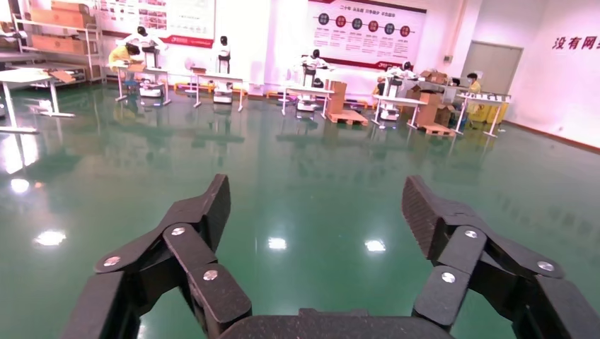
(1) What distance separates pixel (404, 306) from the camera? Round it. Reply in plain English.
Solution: It's roughly 1.9 m from the lens.
